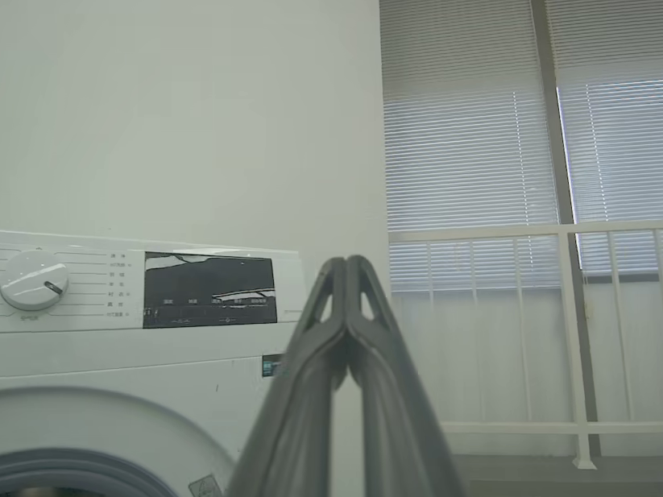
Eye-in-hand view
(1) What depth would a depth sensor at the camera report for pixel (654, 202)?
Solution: 149 cm
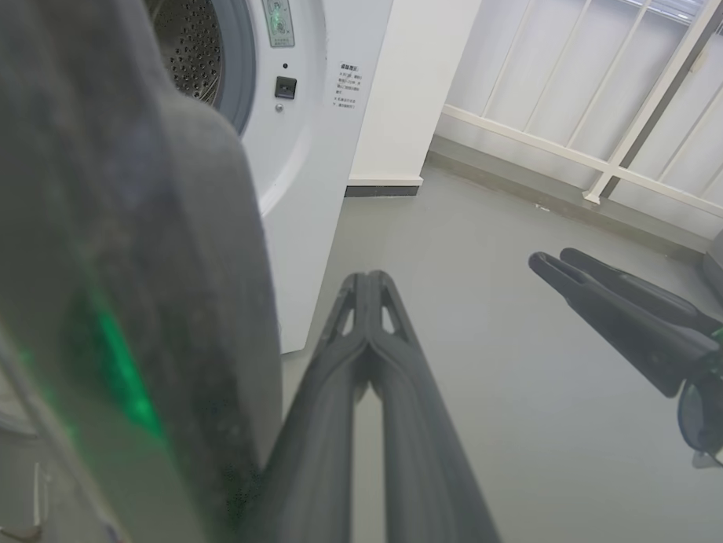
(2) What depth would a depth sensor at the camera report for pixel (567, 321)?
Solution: 102 cm
